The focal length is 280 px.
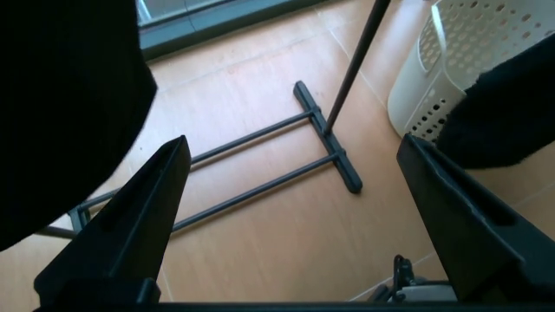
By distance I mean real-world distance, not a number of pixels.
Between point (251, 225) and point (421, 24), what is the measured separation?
1000mm

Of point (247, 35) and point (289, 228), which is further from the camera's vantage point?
point (247, 35)

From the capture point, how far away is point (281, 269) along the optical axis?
2.484 ft

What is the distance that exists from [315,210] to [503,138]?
46.9 centimetres

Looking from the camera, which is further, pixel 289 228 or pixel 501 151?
pixel 289 228

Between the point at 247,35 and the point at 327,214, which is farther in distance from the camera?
the point at 247,35

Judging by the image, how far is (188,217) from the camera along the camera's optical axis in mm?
790

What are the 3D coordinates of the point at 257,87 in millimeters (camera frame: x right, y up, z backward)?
(-51, 231, -963)

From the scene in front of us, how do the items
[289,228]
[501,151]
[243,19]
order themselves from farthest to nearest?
[243,19]
[289,228]
[501,151]

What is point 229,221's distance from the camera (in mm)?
800

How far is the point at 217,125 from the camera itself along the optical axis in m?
0.908

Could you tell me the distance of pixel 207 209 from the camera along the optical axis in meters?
0.802

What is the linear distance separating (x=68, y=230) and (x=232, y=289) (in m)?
0.443

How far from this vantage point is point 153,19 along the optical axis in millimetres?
969

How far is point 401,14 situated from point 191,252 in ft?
3.782

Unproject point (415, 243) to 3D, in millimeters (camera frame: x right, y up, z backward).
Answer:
(401, -246, -791)

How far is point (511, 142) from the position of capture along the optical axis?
1.888 ft

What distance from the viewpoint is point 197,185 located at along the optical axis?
838 mm

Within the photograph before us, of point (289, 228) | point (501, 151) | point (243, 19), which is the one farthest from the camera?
point (243, 19)

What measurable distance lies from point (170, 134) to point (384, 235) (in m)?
0.706

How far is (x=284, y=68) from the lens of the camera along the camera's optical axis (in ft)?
3.260

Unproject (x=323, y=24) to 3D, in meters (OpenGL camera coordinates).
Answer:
(0.189, 0.498, -1.071)

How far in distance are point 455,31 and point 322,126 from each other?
48.1 cm
